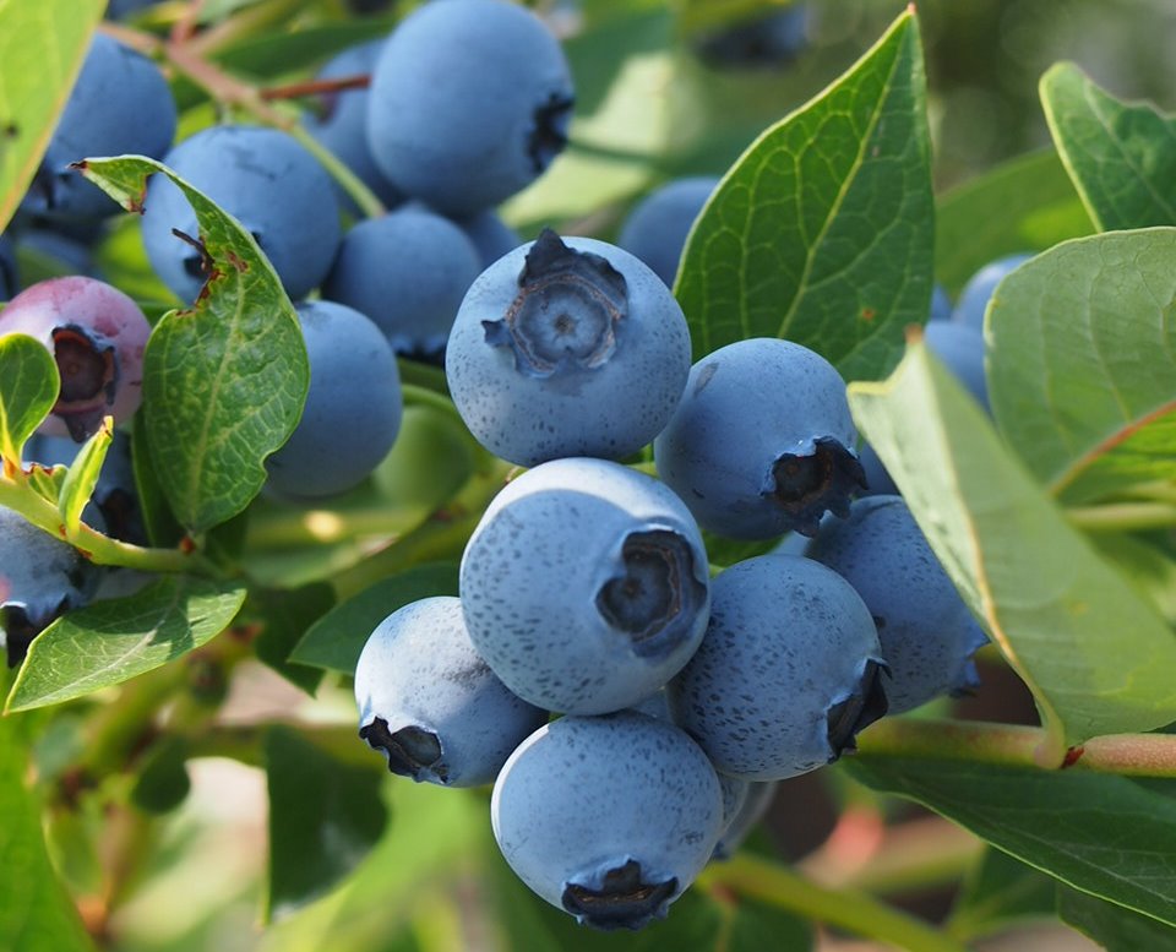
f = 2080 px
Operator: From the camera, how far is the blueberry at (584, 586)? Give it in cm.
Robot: 12.9 cm.
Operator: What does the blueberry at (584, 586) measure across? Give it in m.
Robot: 0.016 m.
